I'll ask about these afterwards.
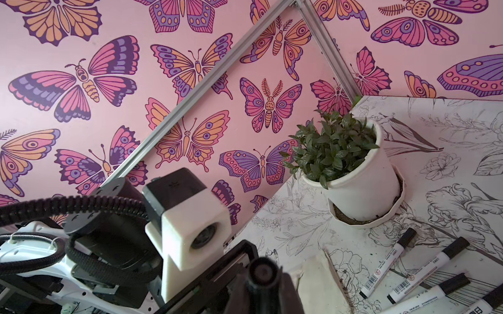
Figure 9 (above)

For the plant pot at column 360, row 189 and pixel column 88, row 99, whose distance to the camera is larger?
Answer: pixel column 88, row 99
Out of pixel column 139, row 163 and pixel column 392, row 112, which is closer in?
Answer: pixel column 392, row 112
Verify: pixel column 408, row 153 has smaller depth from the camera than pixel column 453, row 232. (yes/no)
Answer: no
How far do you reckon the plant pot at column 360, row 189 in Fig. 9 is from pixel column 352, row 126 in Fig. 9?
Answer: 115 mm
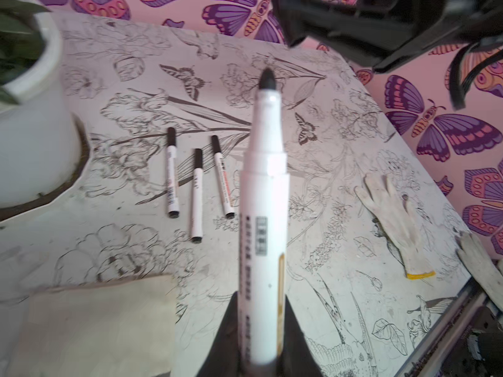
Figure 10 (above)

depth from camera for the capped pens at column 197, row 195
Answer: 300 mm
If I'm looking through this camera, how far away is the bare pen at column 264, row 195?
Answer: 53 mm
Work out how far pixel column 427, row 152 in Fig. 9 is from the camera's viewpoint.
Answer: 443 mm
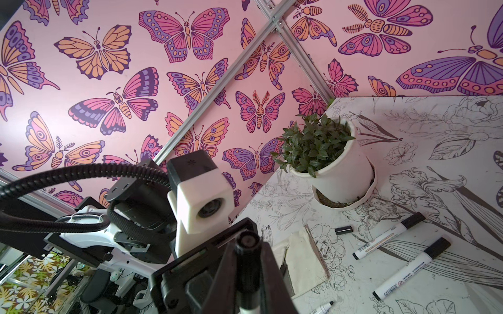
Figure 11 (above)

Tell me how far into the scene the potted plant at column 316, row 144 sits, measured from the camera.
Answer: 357 mm
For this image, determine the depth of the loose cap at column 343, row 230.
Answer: 392 mm
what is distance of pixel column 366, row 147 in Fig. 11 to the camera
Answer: 489 mm
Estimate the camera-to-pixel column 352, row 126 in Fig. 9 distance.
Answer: 419 mm
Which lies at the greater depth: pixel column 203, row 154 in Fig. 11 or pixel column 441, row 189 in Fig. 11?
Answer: pixel column 441, row 189 in Fig. 11
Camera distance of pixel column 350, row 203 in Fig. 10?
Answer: 421 mm
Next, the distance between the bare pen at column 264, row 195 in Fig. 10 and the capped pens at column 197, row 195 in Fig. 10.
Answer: 260 mm
